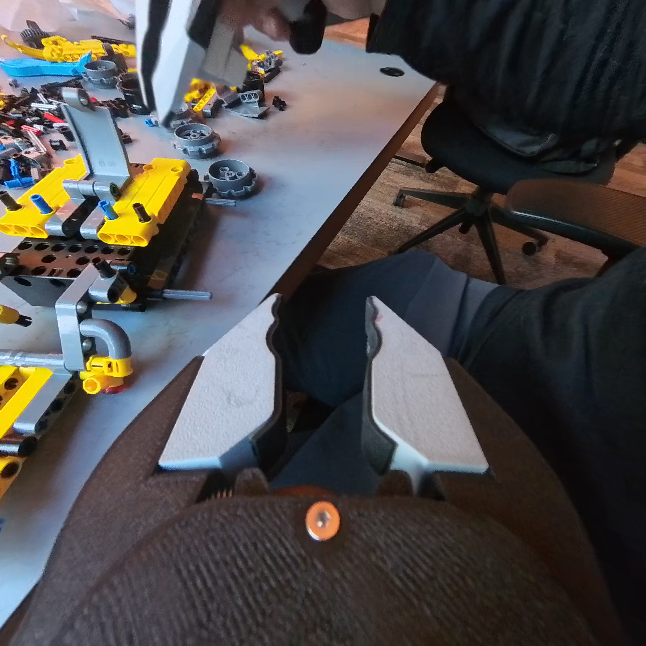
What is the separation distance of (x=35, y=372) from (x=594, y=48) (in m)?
0.404

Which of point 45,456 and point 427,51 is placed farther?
point 427,51

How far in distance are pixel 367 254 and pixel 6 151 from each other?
1.035m

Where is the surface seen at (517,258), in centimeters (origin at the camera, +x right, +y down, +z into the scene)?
(82.7, -27.1, 117.7)

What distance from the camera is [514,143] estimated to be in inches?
27.91

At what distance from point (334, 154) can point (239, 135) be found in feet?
0.308

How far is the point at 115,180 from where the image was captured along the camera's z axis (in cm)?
15.9

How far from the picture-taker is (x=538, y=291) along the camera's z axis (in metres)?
0.229

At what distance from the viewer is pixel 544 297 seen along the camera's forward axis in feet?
0.674

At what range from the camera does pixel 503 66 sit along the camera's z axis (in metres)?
0.227

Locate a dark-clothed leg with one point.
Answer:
(389, 297)

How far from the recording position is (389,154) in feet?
0.955

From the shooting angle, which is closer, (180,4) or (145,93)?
(180,4)

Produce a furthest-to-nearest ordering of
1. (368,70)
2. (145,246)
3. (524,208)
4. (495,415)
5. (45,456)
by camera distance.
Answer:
(368,70) → (524,208) → (145,246) → (45,456) → (495,415)

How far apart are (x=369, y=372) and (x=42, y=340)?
0.165 m

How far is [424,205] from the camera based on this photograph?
4.457ft

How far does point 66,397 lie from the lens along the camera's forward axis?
0.120 meters

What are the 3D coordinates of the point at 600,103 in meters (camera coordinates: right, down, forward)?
(0.232, -0.182, 0.232)
